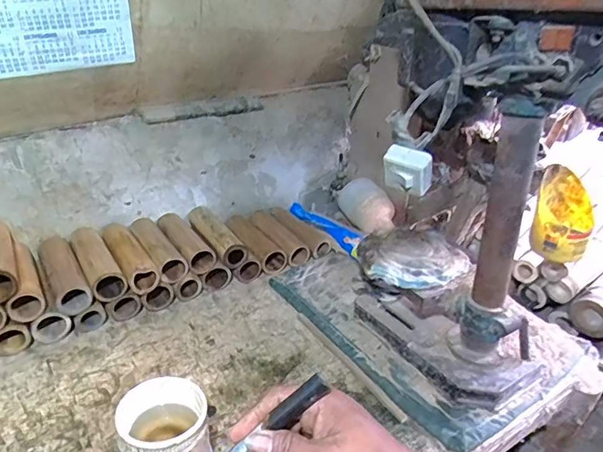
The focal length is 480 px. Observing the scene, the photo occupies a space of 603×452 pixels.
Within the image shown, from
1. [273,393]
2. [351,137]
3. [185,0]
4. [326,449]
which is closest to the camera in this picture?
[326,449]

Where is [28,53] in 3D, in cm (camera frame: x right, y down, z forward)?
(-42.4, -26.8, 74.0)

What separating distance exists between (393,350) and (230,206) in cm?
50.2

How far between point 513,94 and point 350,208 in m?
0.574

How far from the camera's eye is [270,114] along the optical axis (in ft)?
3.428

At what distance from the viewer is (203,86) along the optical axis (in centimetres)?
95.1

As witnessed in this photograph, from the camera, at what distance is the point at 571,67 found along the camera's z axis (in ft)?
1.500

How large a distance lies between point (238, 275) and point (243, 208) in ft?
0.668

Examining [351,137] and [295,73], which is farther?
[351,137]

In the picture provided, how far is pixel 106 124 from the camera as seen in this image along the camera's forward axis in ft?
2.900

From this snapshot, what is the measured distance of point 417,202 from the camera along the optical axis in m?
1.038

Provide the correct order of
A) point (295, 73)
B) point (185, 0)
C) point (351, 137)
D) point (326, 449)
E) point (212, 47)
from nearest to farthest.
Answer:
1. point (326, 449)
2. point (185, 0)
3. point (212, 47)
4. point (295, 73)
5. point (351, 137)

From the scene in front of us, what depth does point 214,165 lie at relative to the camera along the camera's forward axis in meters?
1.007

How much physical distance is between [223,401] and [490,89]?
1.775 ft

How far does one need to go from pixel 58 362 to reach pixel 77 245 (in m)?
0.214

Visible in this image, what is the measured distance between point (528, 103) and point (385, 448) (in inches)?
15.49

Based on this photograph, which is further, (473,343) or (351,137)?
(351,137)

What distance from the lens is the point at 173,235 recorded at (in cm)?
93.0

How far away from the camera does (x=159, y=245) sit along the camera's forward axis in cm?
87.5

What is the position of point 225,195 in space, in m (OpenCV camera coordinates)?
(-0.168, -0.068, 1.052)

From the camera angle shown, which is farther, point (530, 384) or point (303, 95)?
point (303, 95)

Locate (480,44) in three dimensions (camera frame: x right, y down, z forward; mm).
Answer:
(206, -209, 547)

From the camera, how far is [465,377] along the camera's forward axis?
2.218 feet
